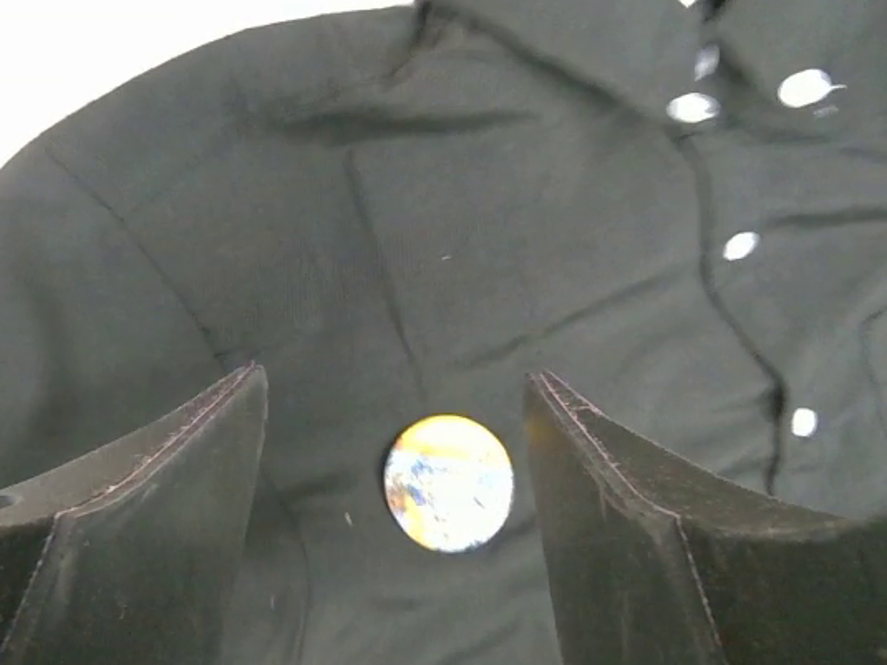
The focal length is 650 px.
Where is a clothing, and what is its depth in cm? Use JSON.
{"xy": [385, 194], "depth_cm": 21.1}
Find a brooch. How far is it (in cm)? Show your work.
Location: (450, 483)
Endpoints: (448, 415), (448, 553)
Apparent size = 553 - 415 = 138 px
Actual size ~ 4.9 cm
Distance from the camera = focal length * actual size / apparent size = 650 * 4.9 / 138 = 23.1 cm
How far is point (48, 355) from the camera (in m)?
0.19
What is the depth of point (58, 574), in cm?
6.4
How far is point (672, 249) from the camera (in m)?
0.25
